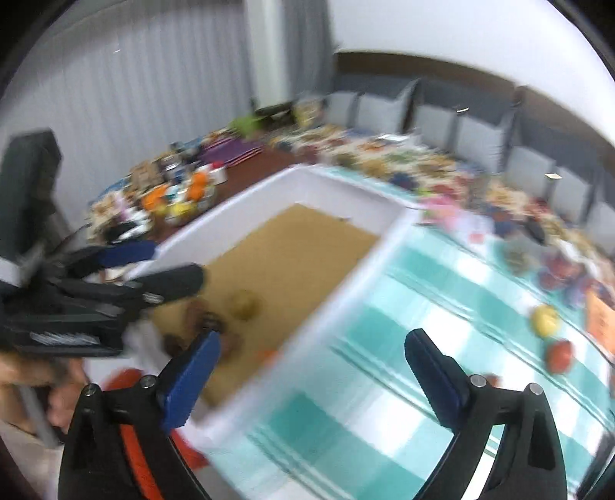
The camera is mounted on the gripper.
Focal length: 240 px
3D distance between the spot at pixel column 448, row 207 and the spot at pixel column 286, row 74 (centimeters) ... 163.1
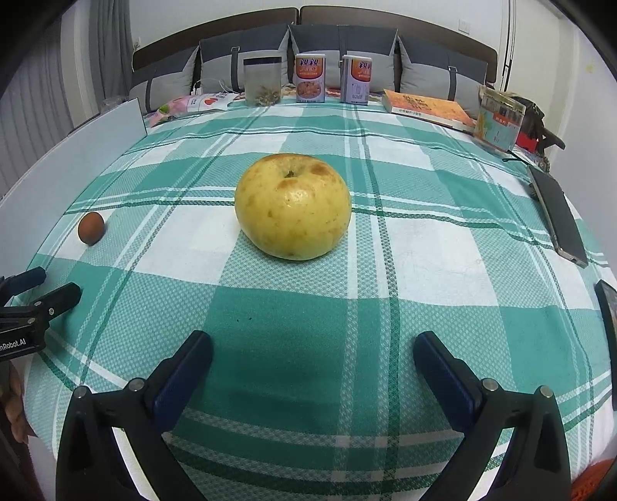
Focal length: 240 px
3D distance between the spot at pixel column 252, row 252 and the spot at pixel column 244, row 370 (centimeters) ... 7.6
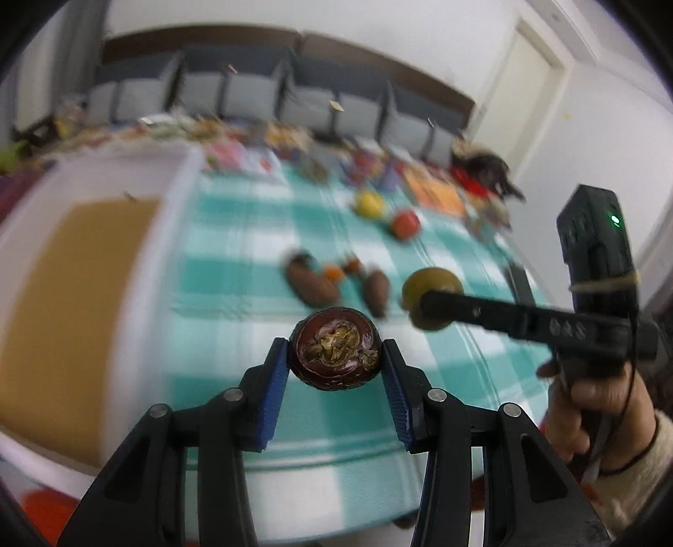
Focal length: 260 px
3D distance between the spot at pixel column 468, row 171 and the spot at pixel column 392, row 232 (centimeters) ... 125.2
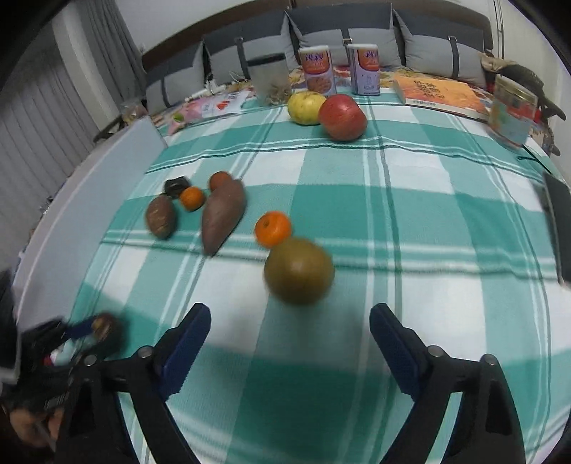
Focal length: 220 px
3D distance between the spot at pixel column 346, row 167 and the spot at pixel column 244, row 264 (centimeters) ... 15.6
